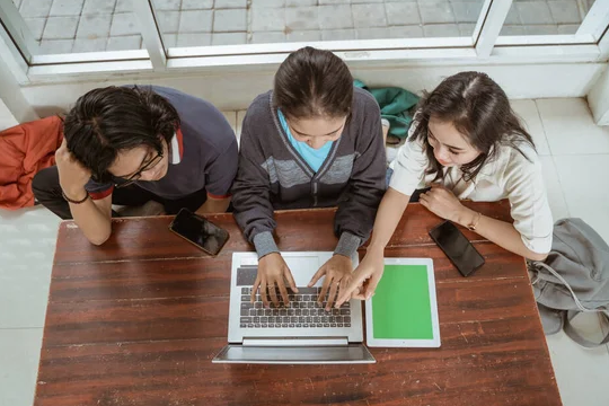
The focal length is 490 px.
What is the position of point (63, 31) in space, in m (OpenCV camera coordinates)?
(-1.16, -0.83, 2.34)

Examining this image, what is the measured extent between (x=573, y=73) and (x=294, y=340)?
1.89 metres

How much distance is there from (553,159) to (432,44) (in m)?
0.79

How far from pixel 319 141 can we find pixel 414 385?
0.63 metres

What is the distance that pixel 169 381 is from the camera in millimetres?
1191

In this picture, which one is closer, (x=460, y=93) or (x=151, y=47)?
(x=460, y=93)

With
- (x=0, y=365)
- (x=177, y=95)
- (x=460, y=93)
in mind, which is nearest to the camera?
(x=460, y=93)

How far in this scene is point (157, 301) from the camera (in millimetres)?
1281

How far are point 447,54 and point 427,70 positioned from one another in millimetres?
111

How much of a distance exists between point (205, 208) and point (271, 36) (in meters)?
1.17

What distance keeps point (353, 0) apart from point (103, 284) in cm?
188

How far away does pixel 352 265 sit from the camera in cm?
130

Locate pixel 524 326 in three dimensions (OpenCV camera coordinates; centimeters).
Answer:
(56, 32, 124)

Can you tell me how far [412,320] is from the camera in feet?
4.07

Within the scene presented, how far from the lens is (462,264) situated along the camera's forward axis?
1.30 metres

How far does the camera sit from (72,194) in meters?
1.30

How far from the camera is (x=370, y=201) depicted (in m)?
1.44

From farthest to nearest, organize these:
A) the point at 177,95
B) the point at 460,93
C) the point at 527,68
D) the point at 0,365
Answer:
the point at 527,68
the point at 0,365
the point at 177,95
the point at 460,93

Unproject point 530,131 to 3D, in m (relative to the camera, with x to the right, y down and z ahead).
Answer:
(1.08, -0.34, 2.34)

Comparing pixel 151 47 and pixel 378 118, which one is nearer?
pixel 378 118

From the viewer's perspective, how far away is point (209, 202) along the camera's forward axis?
1.55 meters

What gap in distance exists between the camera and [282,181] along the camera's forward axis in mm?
1451

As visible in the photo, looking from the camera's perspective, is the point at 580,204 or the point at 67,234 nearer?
the point at 67,234
